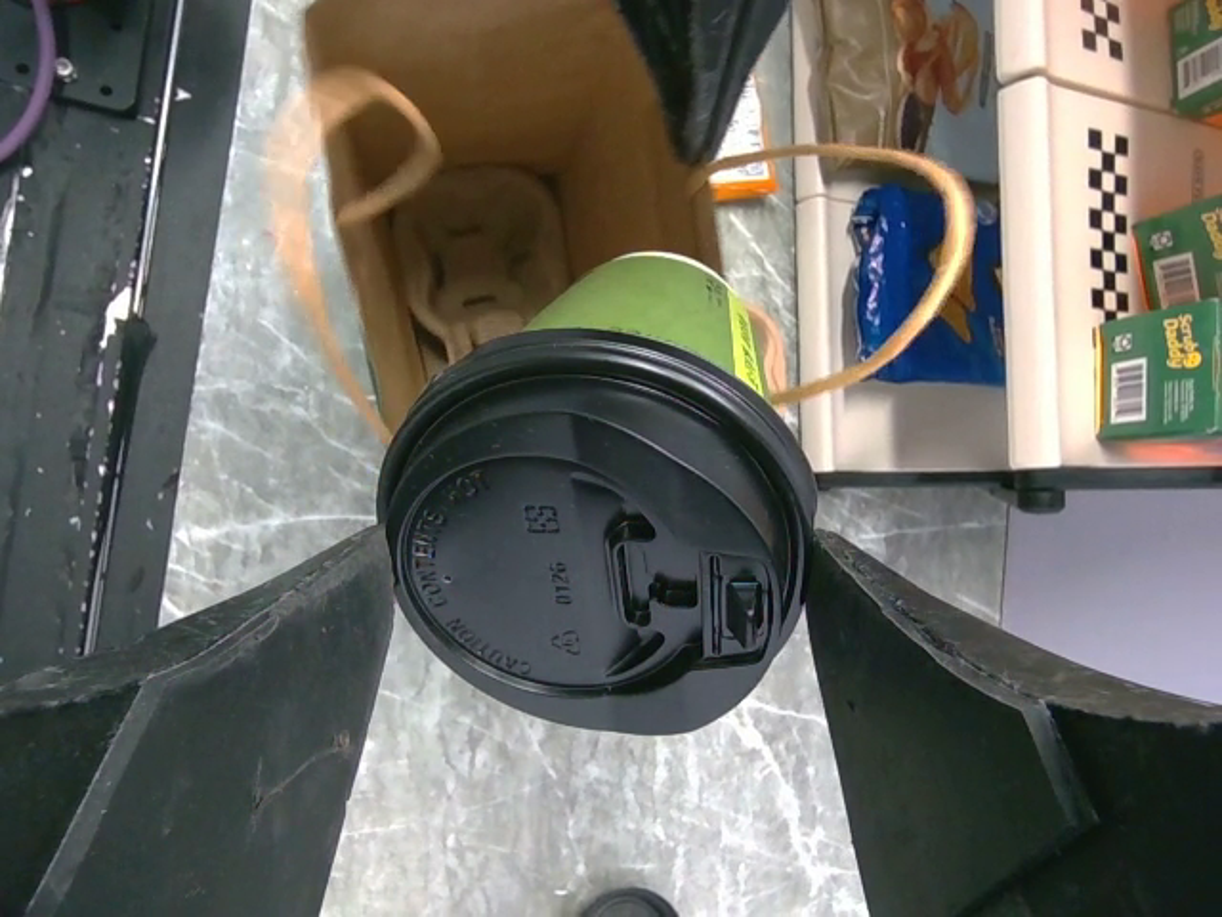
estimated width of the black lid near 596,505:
8 centimetres
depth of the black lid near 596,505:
13 centimetres
